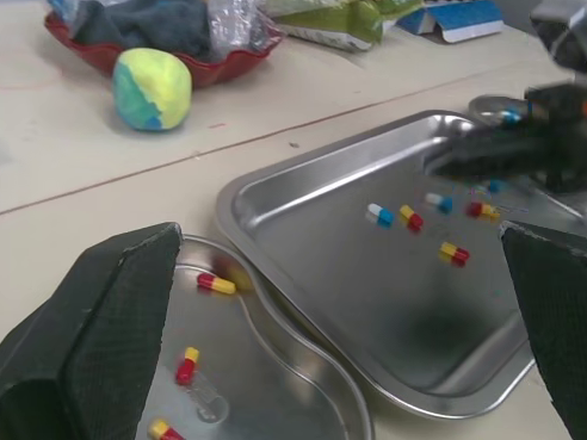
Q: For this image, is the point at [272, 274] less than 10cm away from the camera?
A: no
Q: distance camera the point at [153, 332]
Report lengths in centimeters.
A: approximately 8.7cm
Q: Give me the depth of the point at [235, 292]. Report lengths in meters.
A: approximately 0.274m
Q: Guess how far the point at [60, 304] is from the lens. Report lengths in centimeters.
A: approximately 6.8cm
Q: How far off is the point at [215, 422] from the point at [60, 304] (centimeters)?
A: approximately 17.3cm
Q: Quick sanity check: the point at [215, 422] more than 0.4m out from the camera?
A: no
